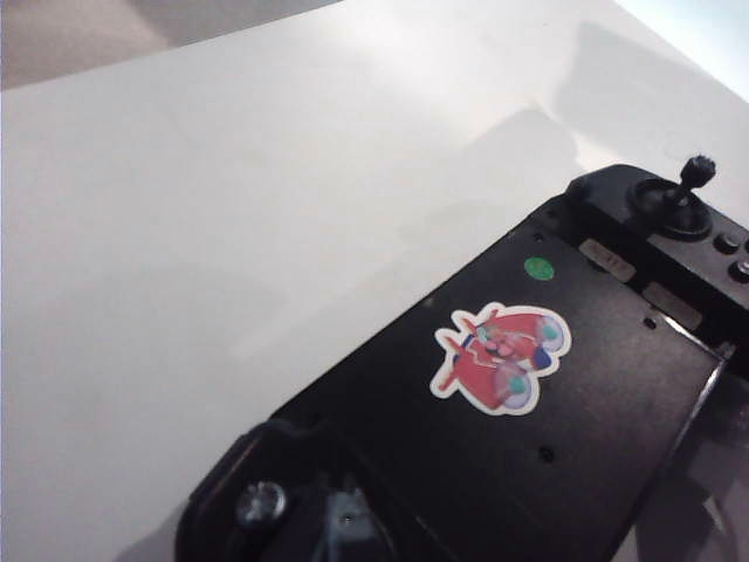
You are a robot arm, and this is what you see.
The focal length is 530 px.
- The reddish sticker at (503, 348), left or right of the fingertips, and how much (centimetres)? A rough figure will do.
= 4 right
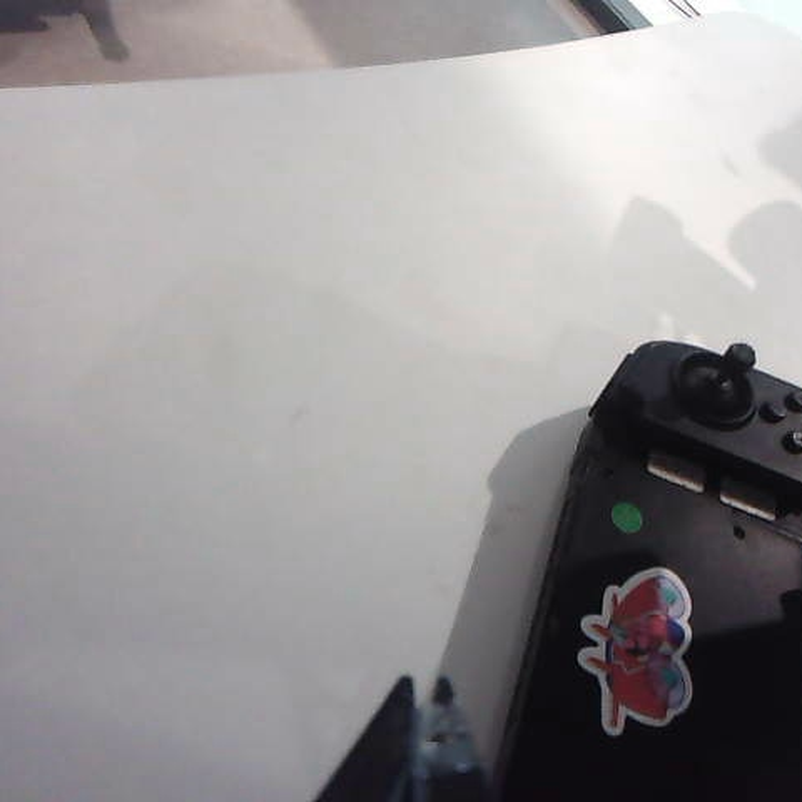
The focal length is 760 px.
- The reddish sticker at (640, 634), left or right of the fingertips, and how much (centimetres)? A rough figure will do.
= 5 right
